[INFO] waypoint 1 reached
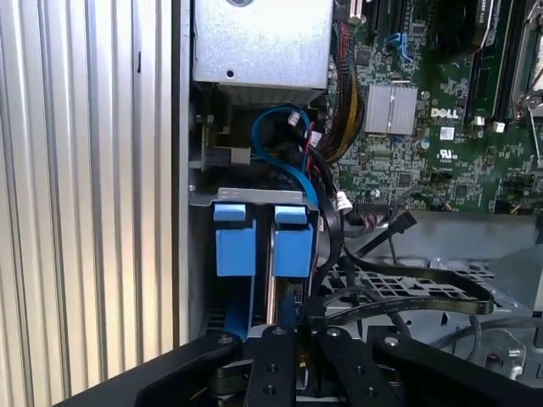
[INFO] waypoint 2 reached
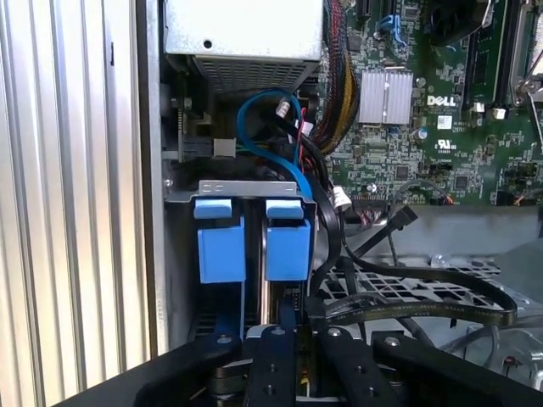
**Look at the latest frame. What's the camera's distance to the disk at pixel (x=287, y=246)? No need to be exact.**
About 156 millimetres

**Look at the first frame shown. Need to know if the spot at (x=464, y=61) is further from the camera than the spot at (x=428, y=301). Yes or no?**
Yes

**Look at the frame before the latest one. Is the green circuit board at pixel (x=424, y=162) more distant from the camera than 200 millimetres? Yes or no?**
Yes

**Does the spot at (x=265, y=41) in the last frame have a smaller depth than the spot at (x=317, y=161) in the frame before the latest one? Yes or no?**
Yes

